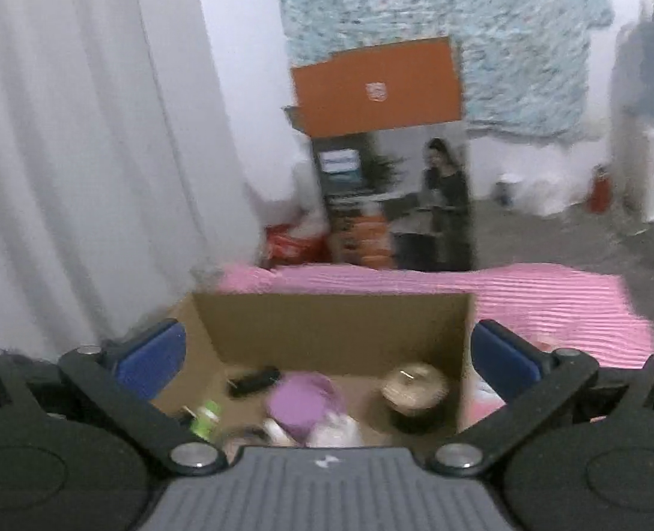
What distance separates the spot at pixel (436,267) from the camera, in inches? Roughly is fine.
Somewhere near 53 inches.
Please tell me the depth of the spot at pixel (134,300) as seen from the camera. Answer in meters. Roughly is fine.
Roughly 1.45 meters.
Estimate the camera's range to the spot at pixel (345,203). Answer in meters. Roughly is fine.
It's 1.31 meters away.
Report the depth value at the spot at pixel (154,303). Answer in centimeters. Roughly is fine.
That's 153 centimeters.
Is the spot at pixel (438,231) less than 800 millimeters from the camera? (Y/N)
N
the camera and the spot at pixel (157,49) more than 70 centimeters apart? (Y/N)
Y
